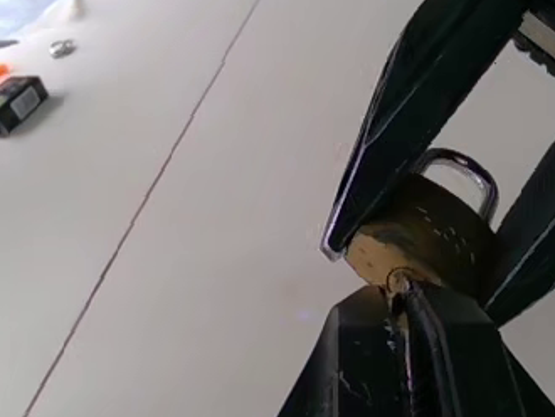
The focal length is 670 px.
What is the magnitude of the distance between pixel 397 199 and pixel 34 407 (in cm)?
19.3

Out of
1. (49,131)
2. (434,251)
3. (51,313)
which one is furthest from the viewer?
(49,131)

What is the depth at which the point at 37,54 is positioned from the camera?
1.773 feet

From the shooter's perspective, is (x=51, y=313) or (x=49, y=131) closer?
(x=51, y=313)

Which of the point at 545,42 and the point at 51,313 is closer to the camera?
the point at 545,42

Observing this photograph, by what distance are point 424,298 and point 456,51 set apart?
4.9cm

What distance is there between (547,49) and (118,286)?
21.1cm

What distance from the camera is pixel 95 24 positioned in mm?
564

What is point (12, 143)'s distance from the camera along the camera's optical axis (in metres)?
0.43

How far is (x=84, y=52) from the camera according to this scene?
52.1 cm

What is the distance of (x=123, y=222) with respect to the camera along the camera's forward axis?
328 millimetres

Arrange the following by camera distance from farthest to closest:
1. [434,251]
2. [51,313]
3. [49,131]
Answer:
[49,131], [51,313], [434,251]

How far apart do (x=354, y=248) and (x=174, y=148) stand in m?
0.28

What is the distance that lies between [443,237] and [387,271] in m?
0.01

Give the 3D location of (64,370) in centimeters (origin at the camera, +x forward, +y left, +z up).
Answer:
(26.2, 8.3, -6.4)

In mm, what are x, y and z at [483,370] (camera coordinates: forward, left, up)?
(68, -22, -17)

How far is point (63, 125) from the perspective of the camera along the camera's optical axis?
1.434 feet

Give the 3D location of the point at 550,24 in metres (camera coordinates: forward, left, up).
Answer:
(0.128, -0.054, 0.036)

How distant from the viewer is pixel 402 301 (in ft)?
0.29

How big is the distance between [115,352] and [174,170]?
120 millimetres

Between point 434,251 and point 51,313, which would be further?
point 51,313

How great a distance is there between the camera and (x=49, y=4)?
62.7cm

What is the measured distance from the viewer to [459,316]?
0.08 meters
